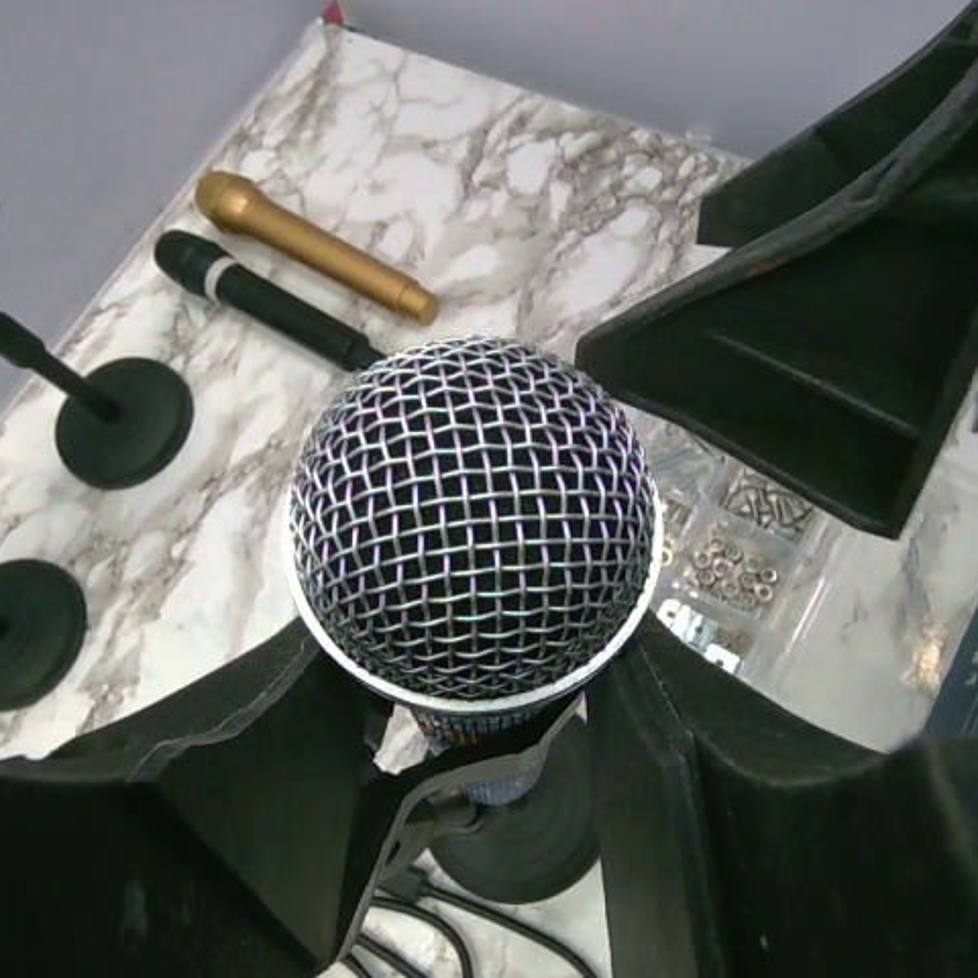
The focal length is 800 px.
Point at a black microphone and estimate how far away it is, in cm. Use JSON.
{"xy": [196, 263], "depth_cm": 62.6}
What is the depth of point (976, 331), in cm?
12.5
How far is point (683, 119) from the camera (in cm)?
66.4
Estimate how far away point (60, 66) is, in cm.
58.3
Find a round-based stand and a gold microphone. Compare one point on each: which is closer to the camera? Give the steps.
Round-based stand: pixel (11, 671), depth ~ 55.4 cm
Gold microphone: pixel (233, 202), depth ~ 64.0 cm
Compare the depths: 55.4 < 64.0
Closer: round-based stand
